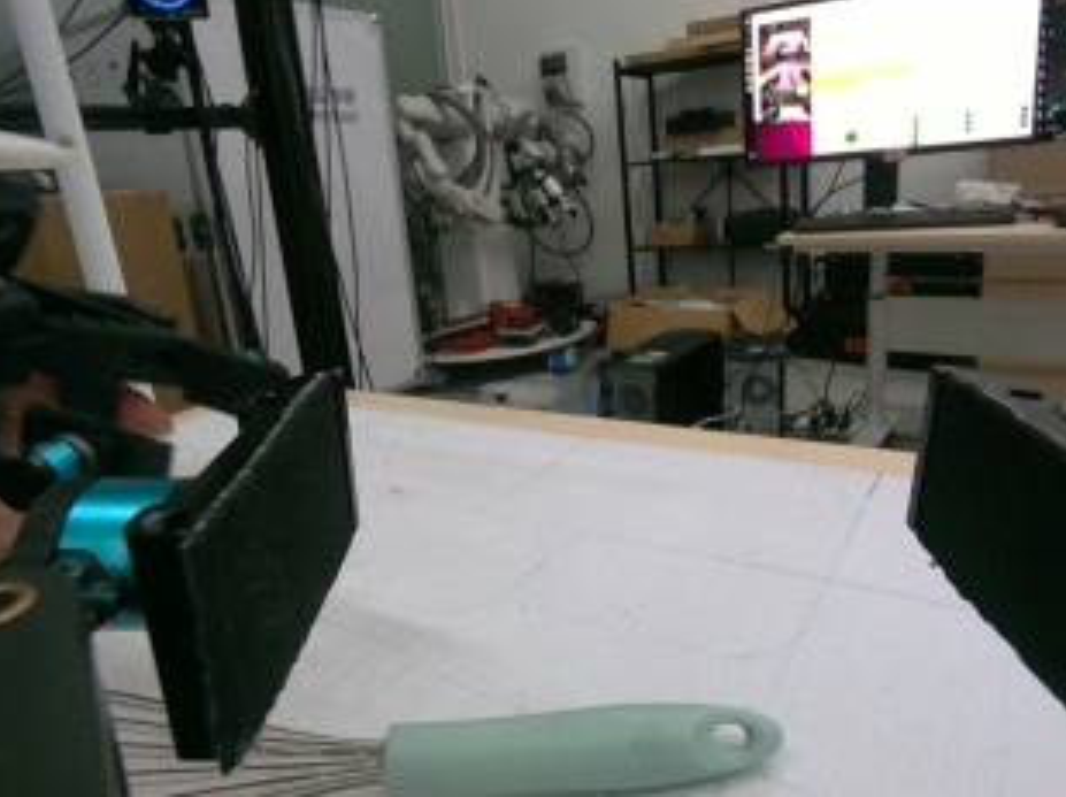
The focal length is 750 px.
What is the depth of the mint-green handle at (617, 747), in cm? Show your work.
Actual size ≈ 12.6 cm
Edges: (383, 762), (782, 737)
Size in the image = sqrt((782 - 383)^2 + (762 - 737)^2) = 400 px
Depth = focal length * actual size / size in the image = 750 * 12.6 / 400 = 23.6 cm
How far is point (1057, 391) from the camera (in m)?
2.28
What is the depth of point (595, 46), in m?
3.38
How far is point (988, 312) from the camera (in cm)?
177.6
